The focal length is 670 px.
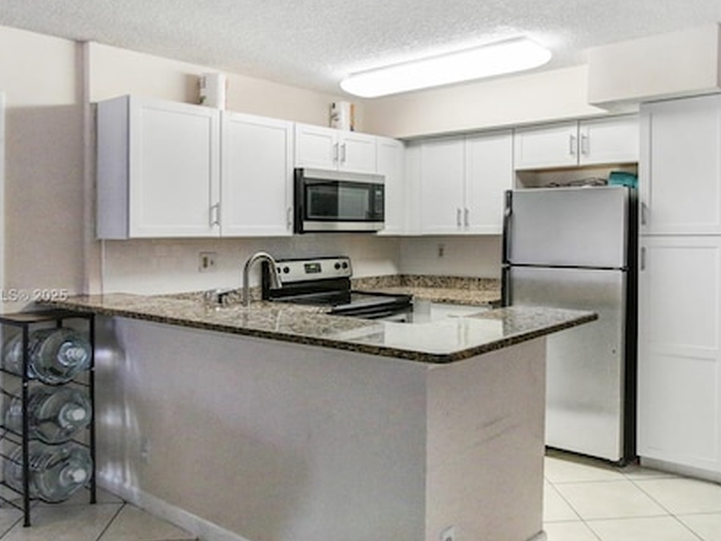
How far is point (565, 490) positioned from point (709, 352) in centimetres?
105

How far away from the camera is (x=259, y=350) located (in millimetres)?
2629

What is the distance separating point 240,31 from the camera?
3398mm

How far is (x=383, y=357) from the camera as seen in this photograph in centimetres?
213

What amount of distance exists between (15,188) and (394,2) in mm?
2032

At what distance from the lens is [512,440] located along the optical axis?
2504mm

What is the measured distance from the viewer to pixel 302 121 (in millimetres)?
4673

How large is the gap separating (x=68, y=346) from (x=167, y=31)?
1.59 metres

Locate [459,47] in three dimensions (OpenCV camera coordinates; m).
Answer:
(0.53, -1.17, 3.57)

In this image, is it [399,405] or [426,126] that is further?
[426,126]

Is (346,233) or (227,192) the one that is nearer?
(227,192)

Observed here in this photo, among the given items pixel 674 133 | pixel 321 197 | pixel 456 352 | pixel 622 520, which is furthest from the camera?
pixel 321 197

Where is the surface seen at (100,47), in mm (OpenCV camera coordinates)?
(-1337, -1149, 3643)

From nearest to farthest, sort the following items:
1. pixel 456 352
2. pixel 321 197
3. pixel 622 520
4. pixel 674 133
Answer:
pixel 456 352, pixel 622 520, pixel 674 133, pixel 321 197

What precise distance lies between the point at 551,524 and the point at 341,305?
1.90 meters

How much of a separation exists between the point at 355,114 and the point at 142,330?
247cm

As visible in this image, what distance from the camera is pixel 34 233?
3.49 m

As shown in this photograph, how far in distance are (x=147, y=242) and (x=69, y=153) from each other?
23.8 inches

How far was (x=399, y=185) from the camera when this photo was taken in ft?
16.2

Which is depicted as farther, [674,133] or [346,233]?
[346,233]

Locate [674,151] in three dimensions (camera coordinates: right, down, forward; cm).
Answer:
(167, -63, 351)

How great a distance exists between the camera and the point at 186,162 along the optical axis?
12.0ft

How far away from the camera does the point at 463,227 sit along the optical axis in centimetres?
467
